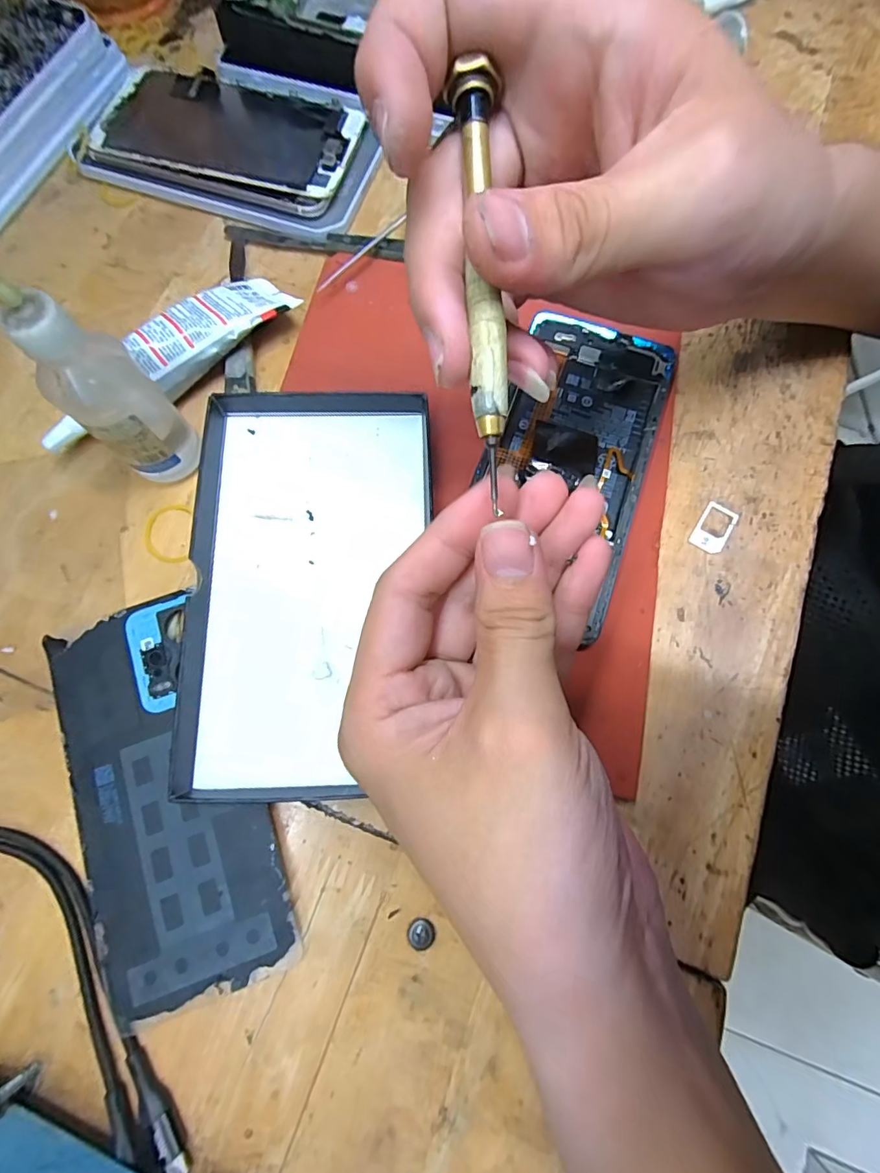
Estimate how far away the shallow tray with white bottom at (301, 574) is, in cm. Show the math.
Opposite edges: (324, 392), (285, 801)
Physical size ≈ 18.1 cm
Apparent size = √((324 − 285)² + (801 − 392)²) = 411 px
Focal length ≈ 480 px
Distance = focal length × physical size ÷ apparent size = 480 × 18.1 ÷ 411 = 21.1 cm
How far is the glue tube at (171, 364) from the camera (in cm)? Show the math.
Opposite edges: (45, 450), (265, 279)
Physical size ≈ 14.0 cm
Apparent size = √((265 − 45)² + (450 − 279)²) = 279 px
Distance = focal length × physical size ÷ apparent size = 480 × 14.0 ÷ 279 = 24.1 cm
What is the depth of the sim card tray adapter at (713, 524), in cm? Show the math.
Opposite edges: (727, 507), (702, 552)
Physical size ≈ 2.5 cm
Apparent size = √((727 − 702)² + (552 − 507)²) = 51 px
Distance = focal length × physical size ÷ apparent size = 480 × 2.5 ÷ 51 = 23.5 cm
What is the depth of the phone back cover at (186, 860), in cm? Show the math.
Opposite edges: (119, 612), (213, 988)
Physical size ≈ 15.9 cm
Apparent size = √((213 − 119)² + (988 − 612)²) = 388 px
Distance = focal length × physical size ÷ apparent size = 480 × 15.9 ÷ 388 = 19.7 cm
